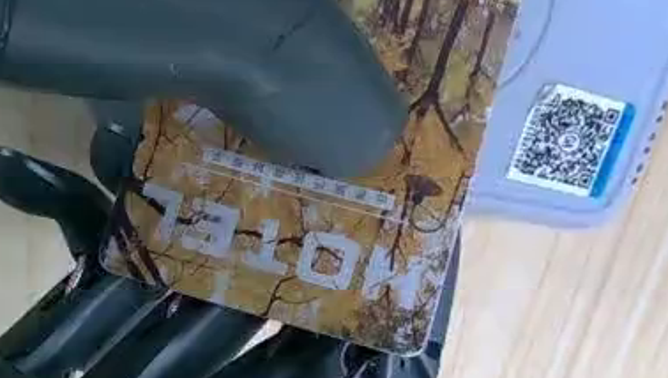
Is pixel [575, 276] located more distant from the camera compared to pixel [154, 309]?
Yes
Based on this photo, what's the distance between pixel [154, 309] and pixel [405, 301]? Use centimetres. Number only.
4.1
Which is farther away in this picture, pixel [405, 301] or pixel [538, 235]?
pixel [538, 235]
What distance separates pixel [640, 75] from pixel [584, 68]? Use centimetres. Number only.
1.4
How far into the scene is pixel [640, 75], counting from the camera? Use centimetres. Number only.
16.2
